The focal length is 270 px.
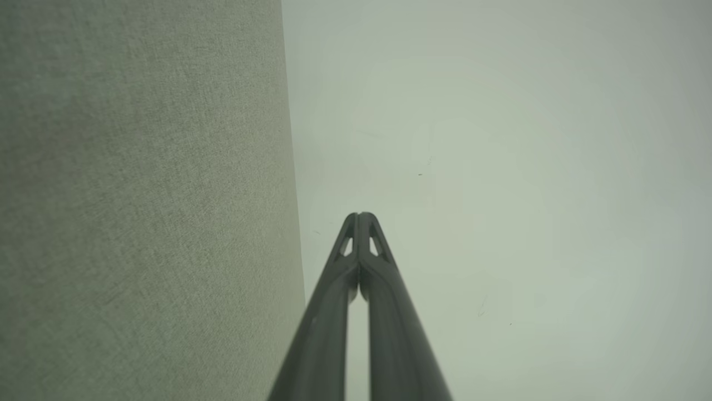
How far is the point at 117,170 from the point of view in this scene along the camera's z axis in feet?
0.34

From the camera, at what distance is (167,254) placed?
0.438 ft

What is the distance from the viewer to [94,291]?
0.329 feet

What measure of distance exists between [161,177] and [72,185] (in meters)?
0.04

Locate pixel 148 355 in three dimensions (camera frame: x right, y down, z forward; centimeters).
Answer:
(-10.0, 7.9, 12.8)

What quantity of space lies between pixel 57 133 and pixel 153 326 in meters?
0.10

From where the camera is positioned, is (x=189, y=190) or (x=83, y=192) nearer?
(x=83, y=192)

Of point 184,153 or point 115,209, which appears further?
point 184,153

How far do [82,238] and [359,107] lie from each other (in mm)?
447

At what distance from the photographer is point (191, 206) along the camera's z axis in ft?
0.48

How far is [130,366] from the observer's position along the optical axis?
0.390 feet

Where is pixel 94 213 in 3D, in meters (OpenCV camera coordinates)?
(-0.097, 0.007, 0.098)

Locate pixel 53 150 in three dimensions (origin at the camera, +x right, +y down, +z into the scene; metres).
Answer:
(-0.098, -0.014, 0.083)

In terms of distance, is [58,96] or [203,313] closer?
[58,96]

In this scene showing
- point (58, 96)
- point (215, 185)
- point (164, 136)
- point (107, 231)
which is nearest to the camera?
point (58, 96)

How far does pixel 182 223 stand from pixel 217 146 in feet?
0.17

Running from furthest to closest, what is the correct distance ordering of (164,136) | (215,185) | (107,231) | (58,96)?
1. (215,185)
2. (164,136)
3. (107,231)
4. (58,96)

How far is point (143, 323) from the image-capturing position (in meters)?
0.12

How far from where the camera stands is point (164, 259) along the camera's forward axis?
0.435ft

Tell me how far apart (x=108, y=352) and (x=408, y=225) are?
1.704 feet

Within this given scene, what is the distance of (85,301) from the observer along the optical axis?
98 millimetres

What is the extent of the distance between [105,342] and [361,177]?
463 millimetres

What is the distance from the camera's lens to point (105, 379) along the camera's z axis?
0.11m
